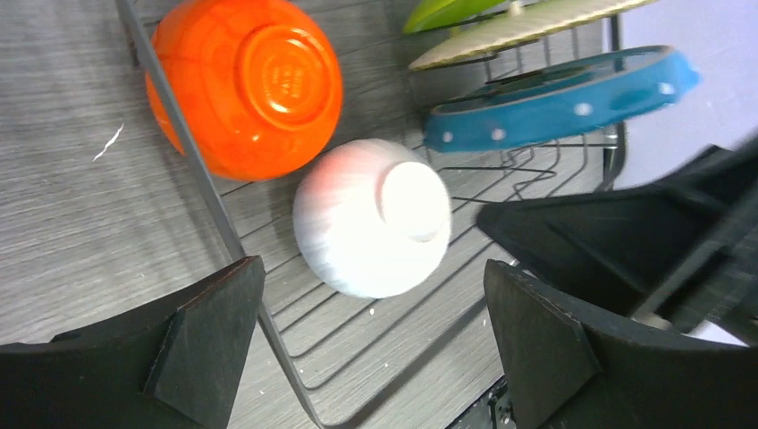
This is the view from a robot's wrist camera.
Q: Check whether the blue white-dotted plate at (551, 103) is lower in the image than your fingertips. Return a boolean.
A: False
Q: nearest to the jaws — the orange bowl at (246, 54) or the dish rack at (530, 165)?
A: The orange bowl
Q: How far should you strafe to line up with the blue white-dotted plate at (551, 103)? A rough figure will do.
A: Right by 4 inches
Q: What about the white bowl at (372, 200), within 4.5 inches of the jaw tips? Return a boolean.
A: True
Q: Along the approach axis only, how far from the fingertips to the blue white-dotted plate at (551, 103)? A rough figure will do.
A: 5 inches
